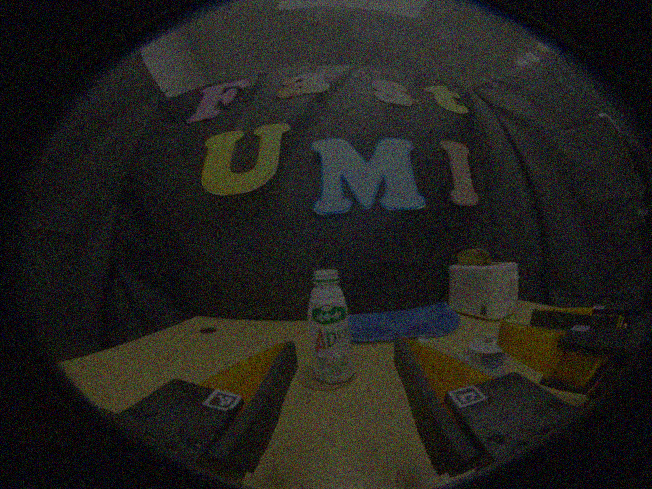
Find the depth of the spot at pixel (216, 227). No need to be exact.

about 696 mm

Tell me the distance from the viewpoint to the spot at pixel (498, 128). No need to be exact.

about 708 mm

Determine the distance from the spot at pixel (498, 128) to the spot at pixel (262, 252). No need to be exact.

about 1334 mm

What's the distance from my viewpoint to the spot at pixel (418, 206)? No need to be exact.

about 646 mm

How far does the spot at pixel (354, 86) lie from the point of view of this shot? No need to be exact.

about 708 mm

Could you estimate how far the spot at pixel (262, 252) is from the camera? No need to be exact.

about 685 mm

